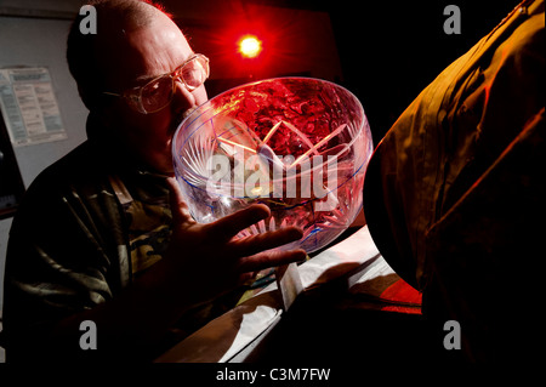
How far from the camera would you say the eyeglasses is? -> about 54.5cm
